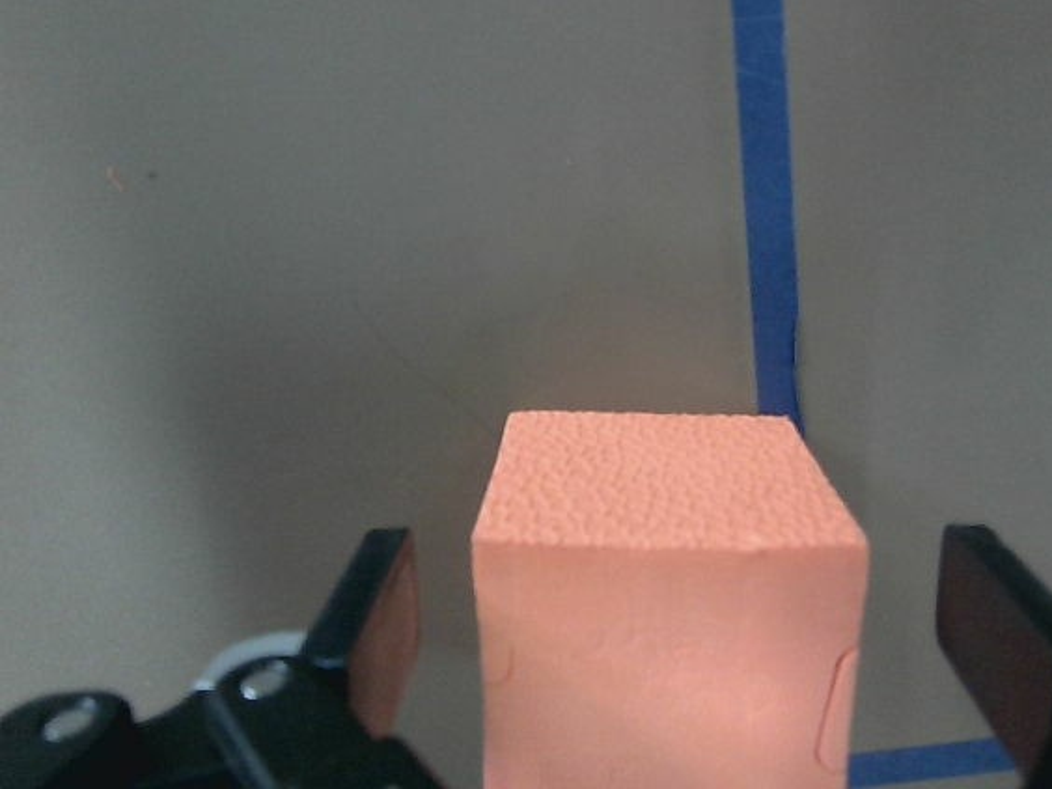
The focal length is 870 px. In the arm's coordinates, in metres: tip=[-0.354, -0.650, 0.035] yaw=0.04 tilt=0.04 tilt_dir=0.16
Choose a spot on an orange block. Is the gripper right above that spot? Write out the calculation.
Orange block: at (668, 564)
Where the gripper would land: (675, 550)
Offset right in the picture ≈ -0.004 m
Offset up in the picture ≈ 0.011 m
Picture right, in the arm's axes = (cos(yaw), sin(yaw)) = (cos(0.04), sin(0.04)) = (0.999, 0.040)
Picture up, in the arm's axes = (-sin(yaw), cos(yaw)) = (-0.040, 0.999)
Move = offset right · picture right + offset up · picture up = -0.004 · (0.999, 0.040) + 0.011 · (-0.040, 0.999) = (-0.004, 0.011) m
New position = tip + move = (-0.354, -0.650) + (-0.004, 0.011) = (-0.358, -0.639) m
Distance to move = √((-0.004)² + 0.011²) = 0.012 m
Lined up (within 0.02 m)? 0.012 < 0.02, so yes
